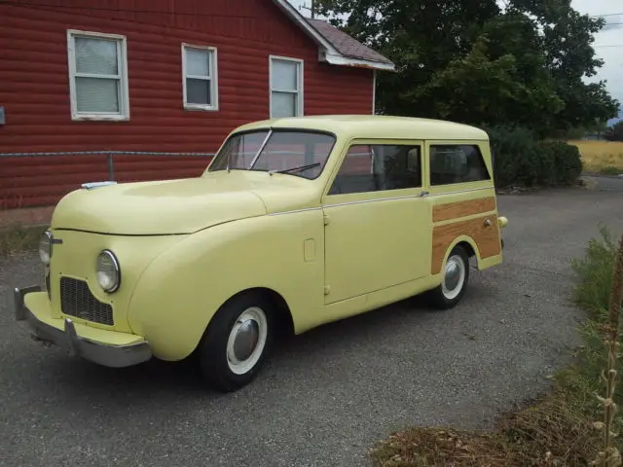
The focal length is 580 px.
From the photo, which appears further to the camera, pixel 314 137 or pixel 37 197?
pixel 37 197

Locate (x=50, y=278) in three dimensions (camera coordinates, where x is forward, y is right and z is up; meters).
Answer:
(3.66, -1.64, -0.28)

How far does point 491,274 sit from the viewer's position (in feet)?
22.6

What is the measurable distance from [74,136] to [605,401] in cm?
981

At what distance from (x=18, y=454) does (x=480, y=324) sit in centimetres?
369

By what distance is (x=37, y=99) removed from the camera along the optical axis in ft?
31.2

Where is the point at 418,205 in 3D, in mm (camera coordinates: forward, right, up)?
(4852, 886, 231)

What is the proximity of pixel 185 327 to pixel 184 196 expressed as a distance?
2.73ft

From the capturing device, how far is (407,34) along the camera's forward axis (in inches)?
784

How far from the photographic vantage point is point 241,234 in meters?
3.49

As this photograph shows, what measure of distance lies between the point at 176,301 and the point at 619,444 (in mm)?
2362

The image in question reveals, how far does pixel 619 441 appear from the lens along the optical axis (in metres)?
2.90

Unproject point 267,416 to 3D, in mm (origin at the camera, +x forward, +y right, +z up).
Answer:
(3383, -257, -1064)

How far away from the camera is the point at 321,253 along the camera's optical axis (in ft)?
13.2

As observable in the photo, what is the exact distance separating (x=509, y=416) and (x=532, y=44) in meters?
20.5

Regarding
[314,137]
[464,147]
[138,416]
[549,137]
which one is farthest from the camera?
[549,137]

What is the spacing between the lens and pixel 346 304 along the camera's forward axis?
4.26 meters

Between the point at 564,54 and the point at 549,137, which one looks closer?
the point at 564,54

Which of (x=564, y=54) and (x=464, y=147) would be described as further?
(x=564, y=54)

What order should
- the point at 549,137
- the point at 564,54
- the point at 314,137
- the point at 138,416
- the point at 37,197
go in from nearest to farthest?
the point at 138,416 < the point at 314,137 < the point at 37,197 < the point at 564,54 < the point at 549,137

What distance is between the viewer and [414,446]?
297cm

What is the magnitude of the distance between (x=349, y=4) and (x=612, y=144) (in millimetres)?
33405

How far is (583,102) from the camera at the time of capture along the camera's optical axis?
70.3ft
